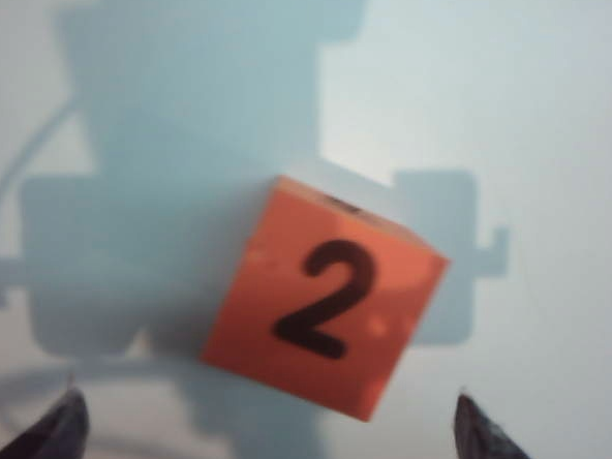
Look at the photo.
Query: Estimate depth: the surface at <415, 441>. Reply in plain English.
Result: About 190 mm.
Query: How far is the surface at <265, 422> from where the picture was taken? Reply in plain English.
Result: 186 mm, roughly.
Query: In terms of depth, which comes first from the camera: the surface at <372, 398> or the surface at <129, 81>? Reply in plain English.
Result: The surface at <372, 398> sits closer.
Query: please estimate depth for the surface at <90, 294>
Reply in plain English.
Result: Roughly 174 mm.
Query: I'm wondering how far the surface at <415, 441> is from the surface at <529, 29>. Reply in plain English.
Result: The distance is about 161 mm.
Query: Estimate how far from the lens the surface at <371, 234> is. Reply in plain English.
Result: Its depth is about 121 mm.
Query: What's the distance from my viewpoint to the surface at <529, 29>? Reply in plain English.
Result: The camera is 162 mm from the surface at <529, 29>.
